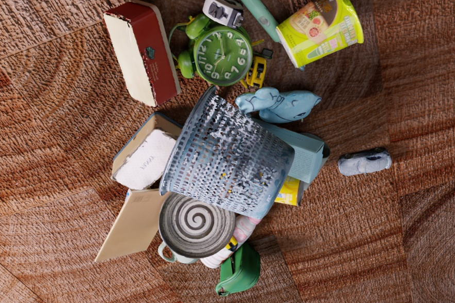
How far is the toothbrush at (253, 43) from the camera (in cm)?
86.3
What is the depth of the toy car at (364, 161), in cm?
109.5
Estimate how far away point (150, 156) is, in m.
0.951
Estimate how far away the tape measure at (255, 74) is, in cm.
88.8
